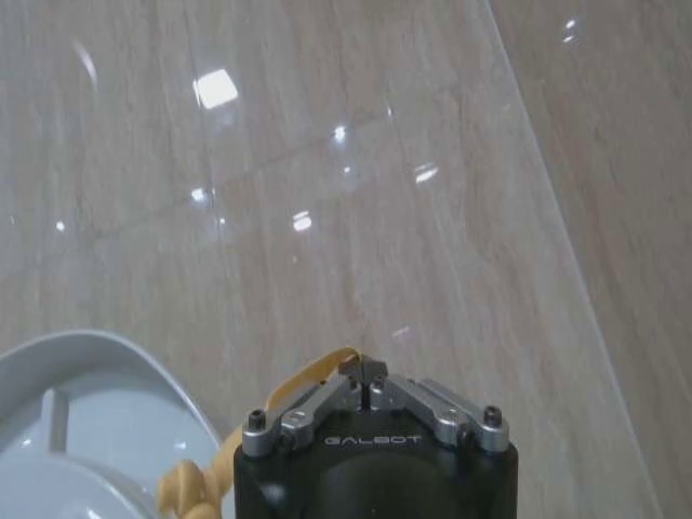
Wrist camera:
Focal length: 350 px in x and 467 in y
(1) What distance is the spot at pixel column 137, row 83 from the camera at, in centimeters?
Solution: Looks like 59.7 cm.
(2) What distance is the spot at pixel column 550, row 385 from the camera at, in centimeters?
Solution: Looks like 42.9 cm.
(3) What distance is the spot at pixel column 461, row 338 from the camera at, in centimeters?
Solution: Looks like 46.1 cm.
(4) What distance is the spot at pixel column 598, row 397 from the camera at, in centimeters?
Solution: Looks like 41.5 cm.
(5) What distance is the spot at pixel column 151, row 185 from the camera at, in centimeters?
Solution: Looks like 56.1 cm.
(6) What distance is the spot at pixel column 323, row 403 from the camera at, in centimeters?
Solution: Looks like 14.0 cm.
